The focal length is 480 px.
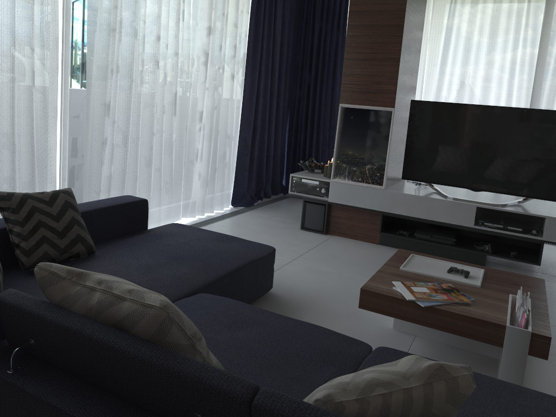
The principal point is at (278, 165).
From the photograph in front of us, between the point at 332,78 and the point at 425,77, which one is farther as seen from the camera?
the point at 332,78

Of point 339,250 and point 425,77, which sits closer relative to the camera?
point 339,250

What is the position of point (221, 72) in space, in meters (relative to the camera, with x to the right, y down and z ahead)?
(-0.55, -0.91, 4.67)

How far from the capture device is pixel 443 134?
13.3 ft

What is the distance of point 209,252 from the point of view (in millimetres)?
2677

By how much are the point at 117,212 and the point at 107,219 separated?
8 cm

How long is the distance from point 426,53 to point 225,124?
241cm

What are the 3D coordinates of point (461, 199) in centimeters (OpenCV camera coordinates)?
(150, 28, 392)

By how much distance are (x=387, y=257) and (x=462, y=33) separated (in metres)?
2.78

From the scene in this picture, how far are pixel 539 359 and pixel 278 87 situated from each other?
13.3 feet

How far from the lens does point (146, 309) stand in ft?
3.75

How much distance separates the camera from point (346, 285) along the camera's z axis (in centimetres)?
323

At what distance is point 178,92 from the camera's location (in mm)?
4139

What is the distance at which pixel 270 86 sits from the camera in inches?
214

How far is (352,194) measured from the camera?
4257mm

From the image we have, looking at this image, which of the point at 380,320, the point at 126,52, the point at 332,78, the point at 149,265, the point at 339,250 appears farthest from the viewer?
the point at 332,78

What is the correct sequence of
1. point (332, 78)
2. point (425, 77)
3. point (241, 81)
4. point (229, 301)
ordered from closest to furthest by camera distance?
point (229, 301) < point (241, 81) < point (425, 77) < point (332, 78)

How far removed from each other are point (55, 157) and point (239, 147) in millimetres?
2238

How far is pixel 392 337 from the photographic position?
2538 mm

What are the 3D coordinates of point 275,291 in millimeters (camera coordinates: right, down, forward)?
(-15, 793, 3029)

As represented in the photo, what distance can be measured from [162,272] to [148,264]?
112 mm

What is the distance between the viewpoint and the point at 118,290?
1217 millimetres

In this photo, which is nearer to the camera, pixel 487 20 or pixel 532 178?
pixel 532 178
